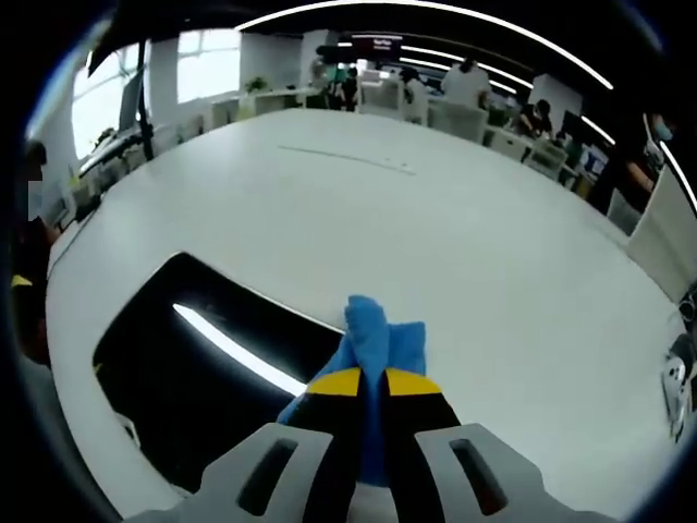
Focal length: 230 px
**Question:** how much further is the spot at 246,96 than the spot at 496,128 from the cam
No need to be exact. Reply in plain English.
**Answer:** 616 mm.

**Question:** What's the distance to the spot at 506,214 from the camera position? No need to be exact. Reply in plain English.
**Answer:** The depth is 316 mm.

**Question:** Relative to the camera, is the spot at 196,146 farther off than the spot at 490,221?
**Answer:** Yes.

